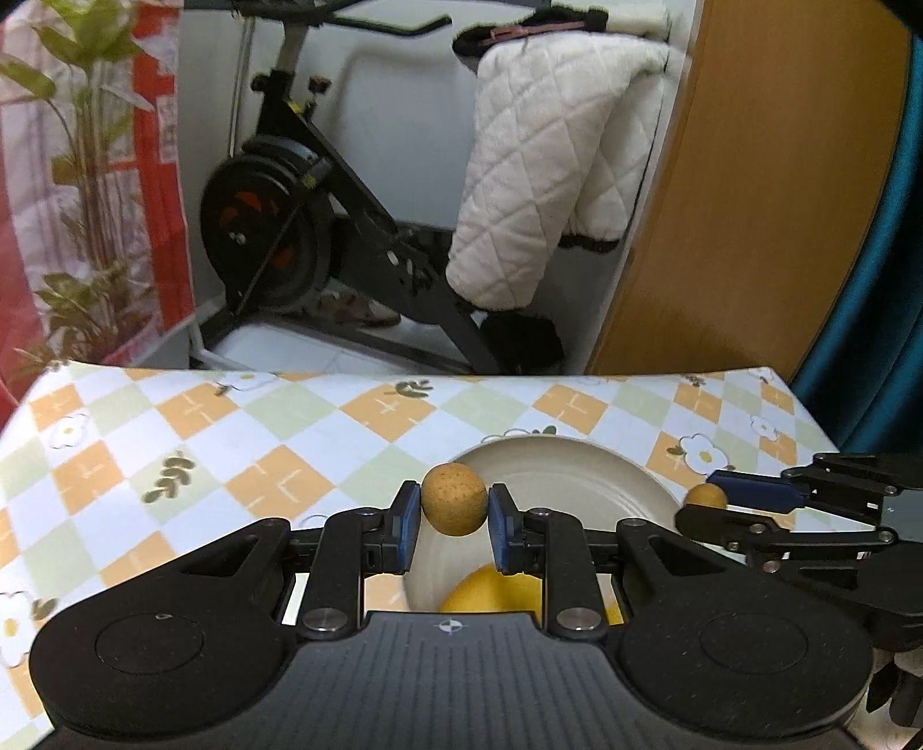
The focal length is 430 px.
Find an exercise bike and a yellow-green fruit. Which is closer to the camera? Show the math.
Exercise bike: pixel (274, 235), depth ≈ 97.5 cm
Yellow-green fruit: pixel (453, 493), depth ≈ 14.0 cm
Comparison: 14.0 < 97.5
Closer to the camera: yellow-green fruit
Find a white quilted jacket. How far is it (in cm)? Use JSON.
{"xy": [562, 142], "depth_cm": 53.5}
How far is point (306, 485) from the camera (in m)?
0.270
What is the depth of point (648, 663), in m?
0.047
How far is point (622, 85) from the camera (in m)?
0.482
